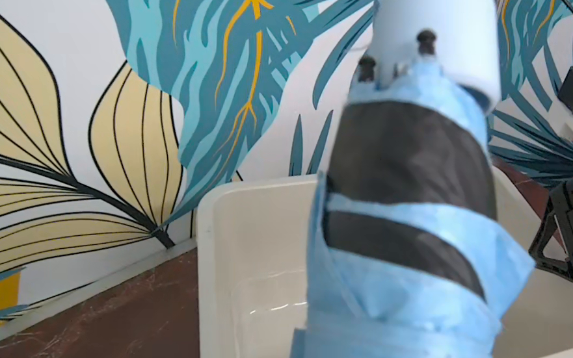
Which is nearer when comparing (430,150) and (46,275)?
(430,150)

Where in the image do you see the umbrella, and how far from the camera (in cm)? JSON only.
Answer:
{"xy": [393, 345], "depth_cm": 5.9}

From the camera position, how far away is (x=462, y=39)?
0.070 meters

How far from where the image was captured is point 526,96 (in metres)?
0.666

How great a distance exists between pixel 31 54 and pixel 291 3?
9.58 inches

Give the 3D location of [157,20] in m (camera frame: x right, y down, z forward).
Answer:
(-0.109, -0.133, 0.432)

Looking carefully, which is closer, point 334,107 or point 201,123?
point 201,123

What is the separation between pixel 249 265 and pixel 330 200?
0.384 metres

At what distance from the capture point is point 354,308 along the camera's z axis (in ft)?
0.205

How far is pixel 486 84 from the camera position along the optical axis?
6.9cm

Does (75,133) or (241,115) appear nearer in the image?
(75,133)

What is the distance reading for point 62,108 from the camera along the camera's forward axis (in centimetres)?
42.7

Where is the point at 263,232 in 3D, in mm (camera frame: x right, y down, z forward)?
(-17, 49, 430)

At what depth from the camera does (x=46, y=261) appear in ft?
1.604

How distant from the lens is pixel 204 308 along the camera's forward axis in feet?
1.006

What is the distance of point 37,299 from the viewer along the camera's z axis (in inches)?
19.85

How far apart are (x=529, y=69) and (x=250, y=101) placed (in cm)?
45.3

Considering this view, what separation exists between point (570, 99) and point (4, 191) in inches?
18.58
